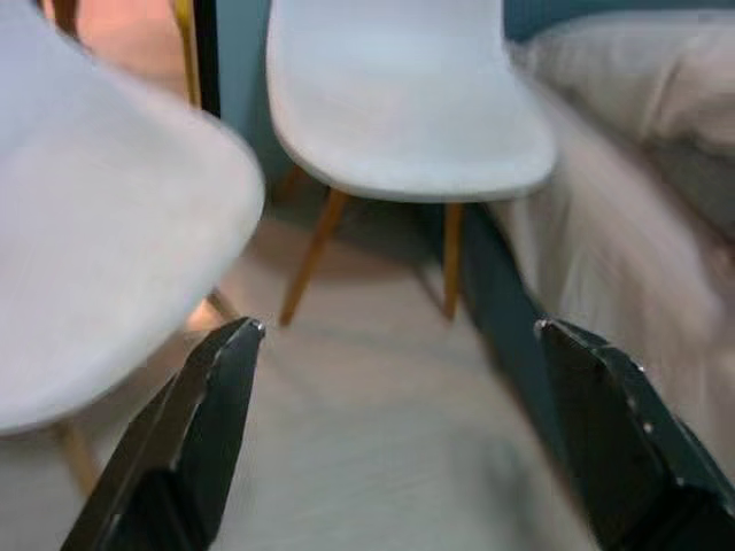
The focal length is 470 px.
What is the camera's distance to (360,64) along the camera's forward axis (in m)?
0.819

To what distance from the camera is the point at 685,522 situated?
6.6 cm

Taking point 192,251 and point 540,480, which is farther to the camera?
point 540,480

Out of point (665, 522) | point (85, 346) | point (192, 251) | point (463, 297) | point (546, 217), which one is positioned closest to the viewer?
point (665, 522)

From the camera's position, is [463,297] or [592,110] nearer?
[592,110]

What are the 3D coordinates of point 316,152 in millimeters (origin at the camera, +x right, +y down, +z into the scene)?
(-75, -166, 629)

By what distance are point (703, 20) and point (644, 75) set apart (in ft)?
0.378

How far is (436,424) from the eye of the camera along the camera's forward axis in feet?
2.820

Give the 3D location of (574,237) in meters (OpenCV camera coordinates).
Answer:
(0.311, -0.059, 0.718)

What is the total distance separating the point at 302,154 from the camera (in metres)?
0.630

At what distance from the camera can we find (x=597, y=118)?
81.0cm

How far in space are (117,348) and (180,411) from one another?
0.376 metres

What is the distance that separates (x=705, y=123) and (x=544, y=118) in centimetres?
23.5

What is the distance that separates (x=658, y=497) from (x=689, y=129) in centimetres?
72.1

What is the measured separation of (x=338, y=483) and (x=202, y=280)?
0.466 metres

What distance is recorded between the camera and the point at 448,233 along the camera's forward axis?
876mm

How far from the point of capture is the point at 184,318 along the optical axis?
454mm

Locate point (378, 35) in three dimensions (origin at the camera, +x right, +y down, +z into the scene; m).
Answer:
(0.011, -0.430, 0.833)

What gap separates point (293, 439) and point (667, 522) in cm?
78.7

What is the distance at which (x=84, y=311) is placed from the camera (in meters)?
0.414

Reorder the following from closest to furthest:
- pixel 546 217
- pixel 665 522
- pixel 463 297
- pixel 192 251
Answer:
pixel 665 522 → pixel 192 251 → pixel 546 217 → pixel 463 297

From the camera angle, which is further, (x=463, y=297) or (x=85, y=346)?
(x=463, y=297)

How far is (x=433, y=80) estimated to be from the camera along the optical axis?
2.716 ft
